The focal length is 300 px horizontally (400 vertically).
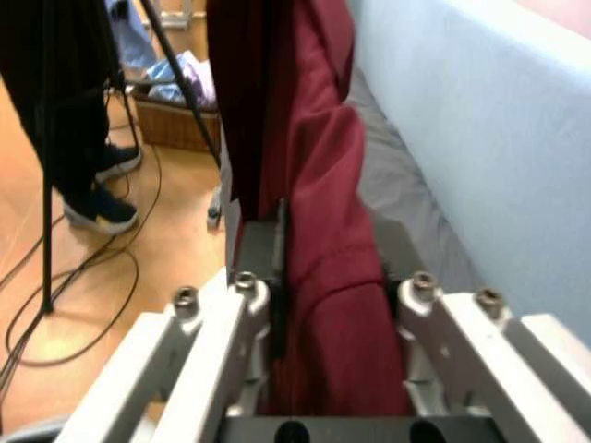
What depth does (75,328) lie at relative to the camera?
992mm

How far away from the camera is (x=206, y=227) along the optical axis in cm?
133.0

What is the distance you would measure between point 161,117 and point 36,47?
0.753 m

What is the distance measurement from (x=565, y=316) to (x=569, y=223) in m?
0.127

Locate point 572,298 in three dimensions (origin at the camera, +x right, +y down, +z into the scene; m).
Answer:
(0.503, 0.104, 0.538)

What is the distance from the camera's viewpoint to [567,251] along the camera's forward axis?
0.550 m

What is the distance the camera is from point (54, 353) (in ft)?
3.086

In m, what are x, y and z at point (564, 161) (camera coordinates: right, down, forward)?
(0.505, -0.084, 0.556)

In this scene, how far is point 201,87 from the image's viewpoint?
1500 mm

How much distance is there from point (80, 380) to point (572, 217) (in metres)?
1.258

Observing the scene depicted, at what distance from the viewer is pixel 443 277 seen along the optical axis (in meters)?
0.687

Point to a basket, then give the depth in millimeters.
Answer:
[176,121], 1549 millimeters

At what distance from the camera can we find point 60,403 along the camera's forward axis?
0.864 m

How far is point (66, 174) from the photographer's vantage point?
1063 mm
